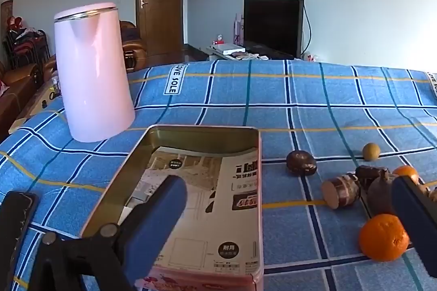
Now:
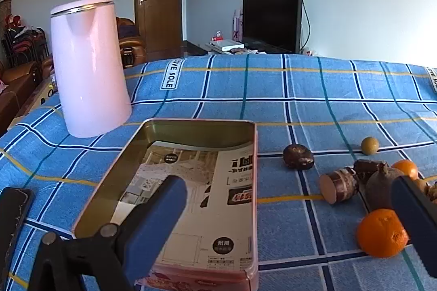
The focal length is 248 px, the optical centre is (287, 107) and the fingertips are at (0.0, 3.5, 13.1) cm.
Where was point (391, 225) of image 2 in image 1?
[393, 229]
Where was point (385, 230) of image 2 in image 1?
[386, 235]
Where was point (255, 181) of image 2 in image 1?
[260, 187]
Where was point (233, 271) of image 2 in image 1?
[239, 275]
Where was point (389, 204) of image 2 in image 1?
[390, 209]
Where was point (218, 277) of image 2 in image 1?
[224, 280]
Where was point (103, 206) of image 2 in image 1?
[109, 212]
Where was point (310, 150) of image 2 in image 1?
[313, 156]
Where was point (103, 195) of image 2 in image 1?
[110, 201]
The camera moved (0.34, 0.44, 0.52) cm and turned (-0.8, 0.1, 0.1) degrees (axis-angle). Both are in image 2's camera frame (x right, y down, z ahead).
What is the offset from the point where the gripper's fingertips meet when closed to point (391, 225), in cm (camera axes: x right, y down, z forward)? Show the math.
Match in image 1: (393, 229)
Lens distortion: too large to triangulate
Depth ≈ 17.8 cm
Right of the camera ≈ 8.8 cm
Down from the camera ≈ 9.9 cm
Offset = (right, down, depth) - fingertips = (8.8, 9.9, 17.8) - (0.0, 3.5, 13.1) = (8.8, 6.4, 4.7) cm
Between the fingers? no
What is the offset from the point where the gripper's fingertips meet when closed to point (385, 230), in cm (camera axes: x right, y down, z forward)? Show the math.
Match in image 1: (386, 235)
Lens distortion: too large to triangulate
Depth ≈ 17.5 cm
Right of the camera ≈ 8.1 cm
Down from the camera ≈ 10.2 cm
Offset = (right, down, depth) - fingertips = (8.1, 10.2, 17.5) - (0.0, 3.5, 13.1) = (8.1, 6.7, 4.4) cm
Between the fingers? no
